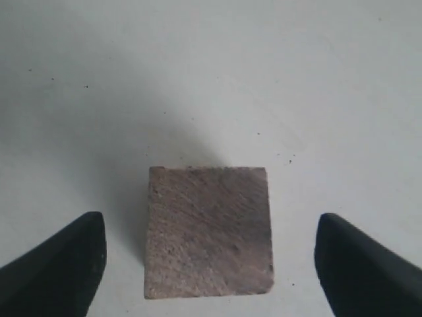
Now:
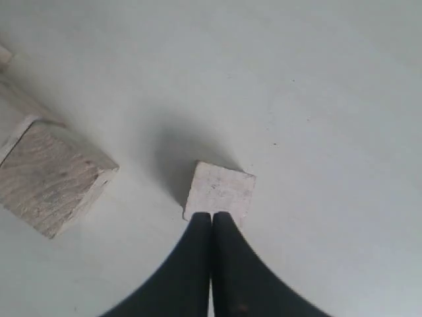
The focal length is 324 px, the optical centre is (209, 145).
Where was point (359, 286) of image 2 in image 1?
out of view
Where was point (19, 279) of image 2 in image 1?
out of view
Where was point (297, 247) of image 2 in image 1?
out of view
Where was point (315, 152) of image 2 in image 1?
out of view
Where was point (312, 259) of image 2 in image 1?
out of view
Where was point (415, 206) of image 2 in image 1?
out of view
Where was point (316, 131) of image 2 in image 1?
out of view
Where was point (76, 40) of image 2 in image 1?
out of view
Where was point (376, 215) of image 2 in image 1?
out of view
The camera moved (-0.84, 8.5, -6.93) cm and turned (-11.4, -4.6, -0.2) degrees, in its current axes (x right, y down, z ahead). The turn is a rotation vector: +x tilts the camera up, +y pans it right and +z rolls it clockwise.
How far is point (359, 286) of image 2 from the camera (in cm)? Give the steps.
Match in image 1: out of view, so can't triangulate
Estimated depth ~ 24.8 cm
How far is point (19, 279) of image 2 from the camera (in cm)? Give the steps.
Match in image 1: out of view, so can't triangulate
Estimated depth ~ 23.4 cm
